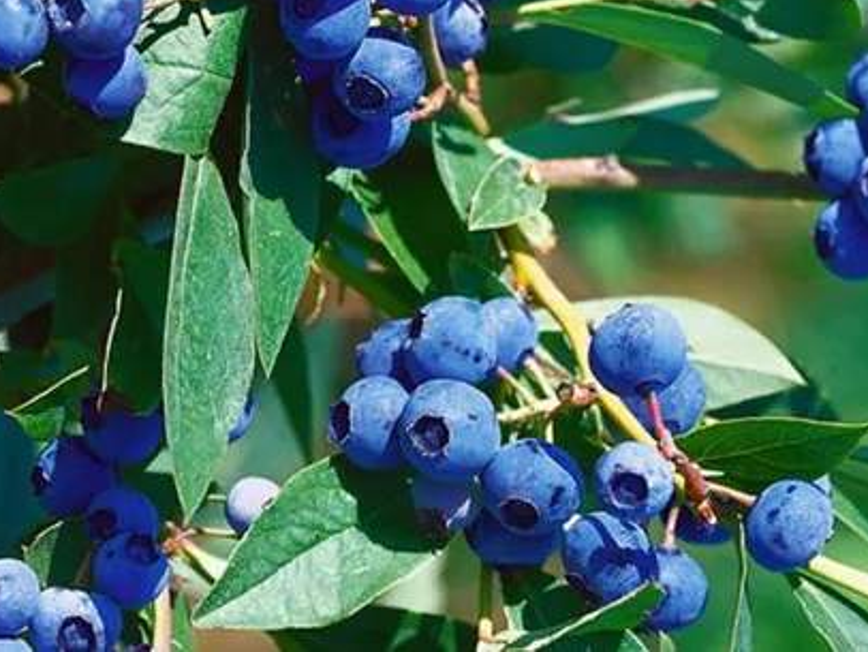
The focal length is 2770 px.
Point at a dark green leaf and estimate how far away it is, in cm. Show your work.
Location: (204, 330)
Edge pixels: (195, 509), (208, 159)
Span in pixels = √((208 - 195)² + (509 - 159)²) = 350 px
Physical span ≈ 5.1 cm
Distance from the camera = focal length × physical span / span in pixels = 2770 × 5.1 / 350 = 40.4 cm
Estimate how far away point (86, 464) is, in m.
0.431
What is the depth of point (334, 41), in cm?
39.9
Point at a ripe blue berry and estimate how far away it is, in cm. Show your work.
Location: (447, 430)
Edge pixels: (432, 381), (462, 479)
Span in pixels = √((462 - 432)² + (479 - 381)²) = 102 px
Physical span ≈ 1.5 cm
Distance from the camera = focal length × physical span / span in pixels = 2770 × 1.5 / 102 = 40.7 cm
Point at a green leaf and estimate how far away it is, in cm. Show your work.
Location: (276, 187)
Edge pixels: (268, 20), (272, 366)
Span in pixels = √((272 - 268)² + (366 - 20)²) = 346 px
Physical span ≈ 5.2 cm
Distance from the camera = focal length × physical span / span in pixels = 2770 × 5.2 / 346 = 41.6 cm
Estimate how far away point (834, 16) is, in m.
0.481
